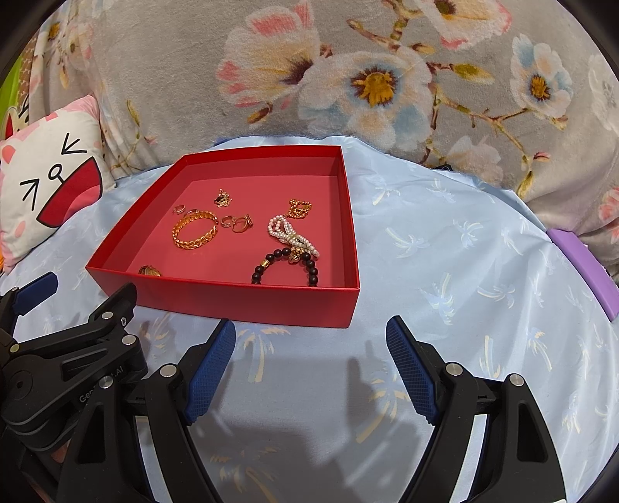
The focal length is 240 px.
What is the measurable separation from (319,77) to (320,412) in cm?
40.8

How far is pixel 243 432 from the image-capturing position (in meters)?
0.110

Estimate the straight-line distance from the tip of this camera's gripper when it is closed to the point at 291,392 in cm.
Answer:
4.8

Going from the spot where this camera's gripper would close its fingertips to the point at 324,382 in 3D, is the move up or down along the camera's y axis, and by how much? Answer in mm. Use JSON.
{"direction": "down", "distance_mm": 41}

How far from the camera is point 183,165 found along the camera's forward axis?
303mm

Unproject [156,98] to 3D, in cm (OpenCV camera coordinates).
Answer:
(-30.0, -31.3, 31.1)

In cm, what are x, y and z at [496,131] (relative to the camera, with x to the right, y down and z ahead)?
(31.8, -22.0, 27.4)

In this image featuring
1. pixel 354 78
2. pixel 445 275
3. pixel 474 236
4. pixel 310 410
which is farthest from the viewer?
pixel 354 78

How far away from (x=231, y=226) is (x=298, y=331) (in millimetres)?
146

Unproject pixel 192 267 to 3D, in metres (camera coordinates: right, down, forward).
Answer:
(-0.115, 0.007, 0.213)

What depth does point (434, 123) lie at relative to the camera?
0.310 metres

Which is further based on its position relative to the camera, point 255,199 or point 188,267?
point 255,199

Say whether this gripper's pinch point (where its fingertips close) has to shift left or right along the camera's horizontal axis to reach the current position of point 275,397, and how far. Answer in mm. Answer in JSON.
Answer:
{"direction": "left", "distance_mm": 23}

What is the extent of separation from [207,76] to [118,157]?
34.0cm

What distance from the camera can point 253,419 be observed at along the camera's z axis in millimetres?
117

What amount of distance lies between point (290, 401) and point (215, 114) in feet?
1.463

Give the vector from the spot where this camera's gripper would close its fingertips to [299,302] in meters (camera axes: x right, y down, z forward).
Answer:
(-0.008, -0.010, 0.018)

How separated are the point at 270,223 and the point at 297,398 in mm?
172

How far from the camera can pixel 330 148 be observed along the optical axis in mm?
301

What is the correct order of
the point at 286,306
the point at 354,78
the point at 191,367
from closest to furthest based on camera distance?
1. the point at 191,367
2. the point at 286,306
3. the point at 354,78

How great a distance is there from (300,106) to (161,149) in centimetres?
31.0

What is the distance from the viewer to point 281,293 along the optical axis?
0.465 ft

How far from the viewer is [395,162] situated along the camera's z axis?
1.083 ft

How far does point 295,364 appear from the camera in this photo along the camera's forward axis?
0.149 m

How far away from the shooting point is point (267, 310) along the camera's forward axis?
0.158 m

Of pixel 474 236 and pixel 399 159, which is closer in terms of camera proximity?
pixel 474 236
